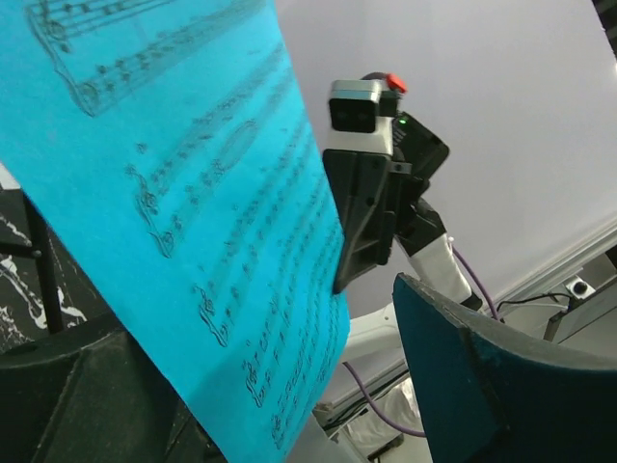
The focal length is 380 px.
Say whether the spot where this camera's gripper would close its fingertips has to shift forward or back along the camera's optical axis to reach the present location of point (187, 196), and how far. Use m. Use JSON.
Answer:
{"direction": "back", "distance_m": 0.041}

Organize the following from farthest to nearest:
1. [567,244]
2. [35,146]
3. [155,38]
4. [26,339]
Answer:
[567,244]
[26,339]
[155,38]
[35,146]

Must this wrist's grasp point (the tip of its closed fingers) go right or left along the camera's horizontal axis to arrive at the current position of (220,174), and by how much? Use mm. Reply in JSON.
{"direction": "left", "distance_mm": 25}

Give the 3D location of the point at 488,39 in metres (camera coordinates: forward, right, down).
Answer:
(0.739, 0.370, -0.387)

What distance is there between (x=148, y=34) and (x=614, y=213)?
0.985m

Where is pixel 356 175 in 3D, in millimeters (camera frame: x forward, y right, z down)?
(325, 47, -51)

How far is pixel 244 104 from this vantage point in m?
0.139

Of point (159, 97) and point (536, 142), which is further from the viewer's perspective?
point (536, 142)

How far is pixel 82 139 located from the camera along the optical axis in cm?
7.6

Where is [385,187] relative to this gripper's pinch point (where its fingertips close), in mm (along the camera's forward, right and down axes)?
(174, 74, -58)

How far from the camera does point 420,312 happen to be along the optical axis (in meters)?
0.113

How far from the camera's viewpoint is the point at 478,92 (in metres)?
0.759

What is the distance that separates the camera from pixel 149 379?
97mm

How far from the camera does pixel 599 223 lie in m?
0.793

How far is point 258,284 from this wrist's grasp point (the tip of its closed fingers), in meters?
0.016

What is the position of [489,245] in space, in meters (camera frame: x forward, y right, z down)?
(0.817, 0.408, 0.024)

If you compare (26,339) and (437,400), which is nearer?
(437,400)

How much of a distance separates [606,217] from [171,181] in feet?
3.180

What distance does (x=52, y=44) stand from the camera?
7.1cm

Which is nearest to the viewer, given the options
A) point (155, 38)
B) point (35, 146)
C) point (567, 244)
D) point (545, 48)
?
point (35, 146)

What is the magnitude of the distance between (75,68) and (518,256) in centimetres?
90.8

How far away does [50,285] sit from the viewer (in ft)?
1.094

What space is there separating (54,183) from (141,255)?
1.02 inches

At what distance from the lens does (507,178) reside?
2.583ft

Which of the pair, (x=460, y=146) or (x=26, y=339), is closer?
(x=26, y=339)

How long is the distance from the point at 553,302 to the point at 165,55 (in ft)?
2.688
